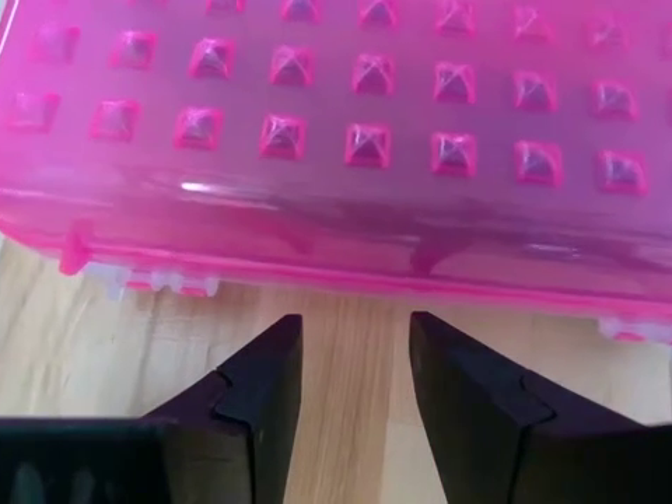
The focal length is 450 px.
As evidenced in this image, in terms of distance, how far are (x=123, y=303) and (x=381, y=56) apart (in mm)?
107

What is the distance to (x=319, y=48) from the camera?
95mm

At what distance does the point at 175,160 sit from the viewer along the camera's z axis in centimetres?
8.6

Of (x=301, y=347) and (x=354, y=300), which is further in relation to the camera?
(x=354, y=300)

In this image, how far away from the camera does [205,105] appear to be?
3.46 inches

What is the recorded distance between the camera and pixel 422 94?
94mm

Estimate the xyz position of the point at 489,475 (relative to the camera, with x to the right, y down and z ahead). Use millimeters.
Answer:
(23, 34, 69)

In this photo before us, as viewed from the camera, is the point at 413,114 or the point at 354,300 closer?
the point at 413,114

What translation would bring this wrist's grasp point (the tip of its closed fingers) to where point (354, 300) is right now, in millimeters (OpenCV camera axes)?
(0, -4, 38)

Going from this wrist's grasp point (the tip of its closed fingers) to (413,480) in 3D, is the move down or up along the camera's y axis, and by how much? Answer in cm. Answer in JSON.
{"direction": "down", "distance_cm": 4.7}

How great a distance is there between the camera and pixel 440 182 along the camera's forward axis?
0.294ft

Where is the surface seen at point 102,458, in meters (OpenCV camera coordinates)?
(-0.018, 0.016, 0.034)

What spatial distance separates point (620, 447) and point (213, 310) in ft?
0.396

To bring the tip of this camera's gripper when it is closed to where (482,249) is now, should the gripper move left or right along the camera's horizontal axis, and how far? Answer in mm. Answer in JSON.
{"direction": "right", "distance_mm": 23}

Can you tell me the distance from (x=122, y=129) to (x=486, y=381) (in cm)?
8.0

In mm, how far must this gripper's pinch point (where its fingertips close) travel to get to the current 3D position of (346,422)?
42

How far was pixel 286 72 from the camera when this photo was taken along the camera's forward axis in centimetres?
9.2

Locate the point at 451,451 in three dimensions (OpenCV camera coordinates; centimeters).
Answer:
(2.1, 3.6, 8.2)

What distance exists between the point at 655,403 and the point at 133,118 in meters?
0.167

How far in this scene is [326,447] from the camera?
134 millimetres

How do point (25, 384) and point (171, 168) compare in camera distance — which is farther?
point (25, 384)

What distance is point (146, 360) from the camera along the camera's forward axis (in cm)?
13.8

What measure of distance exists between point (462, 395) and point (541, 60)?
0.235 ft

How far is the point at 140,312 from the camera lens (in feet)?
0.467

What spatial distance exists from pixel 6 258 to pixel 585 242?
6.58 inches
